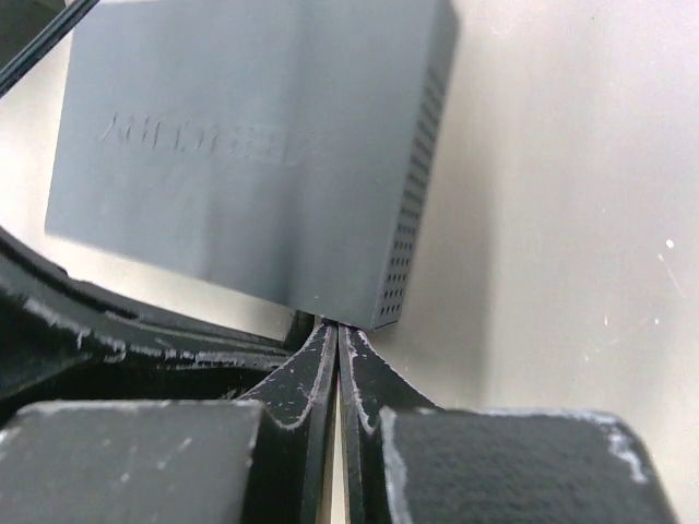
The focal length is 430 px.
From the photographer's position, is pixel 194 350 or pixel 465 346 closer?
pixel 194 350

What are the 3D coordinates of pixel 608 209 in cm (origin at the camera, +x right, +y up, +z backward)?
(7.4, 1.6, -12.1)

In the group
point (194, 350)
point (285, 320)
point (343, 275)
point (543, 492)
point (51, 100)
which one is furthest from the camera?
point (51, 100)

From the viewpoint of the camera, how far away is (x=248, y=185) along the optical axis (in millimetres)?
130

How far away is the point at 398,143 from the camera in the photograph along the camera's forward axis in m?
0.118

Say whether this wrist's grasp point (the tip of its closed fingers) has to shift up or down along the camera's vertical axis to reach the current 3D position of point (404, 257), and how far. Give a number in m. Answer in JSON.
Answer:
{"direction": "up", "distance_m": 0.023}

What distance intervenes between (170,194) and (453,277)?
9.5 centimetres

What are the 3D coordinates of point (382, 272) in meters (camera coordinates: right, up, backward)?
(0.009, -0.002, -0.121)

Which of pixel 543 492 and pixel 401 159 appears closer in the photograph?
pixel 543 492

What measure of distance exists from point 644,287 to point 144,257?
0.499 ft

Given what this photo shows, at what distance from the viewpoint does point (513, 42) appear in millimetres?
132

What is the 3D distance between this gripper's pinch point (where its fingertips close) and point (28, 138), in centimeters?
21.7

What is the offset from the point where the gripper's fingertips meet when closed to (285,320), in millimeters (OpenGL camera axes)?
(-21, -1, -15)

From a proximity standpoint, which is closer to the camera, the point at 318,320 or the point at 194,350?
the point at 194,350

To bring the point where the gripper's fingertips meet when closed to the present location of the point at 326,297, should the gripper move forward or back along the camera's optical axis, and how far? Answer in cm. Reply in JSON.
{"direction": "back", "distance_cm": 2.3}

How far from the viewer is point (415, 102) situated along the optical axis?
116 mm

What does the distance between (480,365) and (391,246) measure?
49mm

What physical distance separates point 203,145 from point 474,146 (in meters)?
0.086

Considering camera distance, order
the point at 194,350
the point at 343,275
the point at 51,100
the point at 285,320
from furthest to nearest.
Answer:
the point at 51,100, the point at 285,320, the point at 343,275, the point at 194,350

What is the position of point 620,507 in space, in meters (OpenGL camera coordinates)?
(0.019, -0.017, -0.030)

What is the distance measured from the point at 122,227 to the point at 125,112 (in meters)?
0.038

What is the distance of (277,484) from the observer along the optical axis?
39 mm

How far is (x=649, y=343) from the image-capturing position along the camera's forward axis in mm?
116

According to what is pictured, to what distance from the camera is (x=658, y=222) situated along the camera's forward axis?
0.380 feet

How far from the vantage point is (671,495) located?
0.371ft

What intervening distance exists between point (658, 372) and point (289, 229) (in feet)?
0.361

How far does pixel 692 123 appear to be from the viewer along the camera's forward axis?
4.45 inches
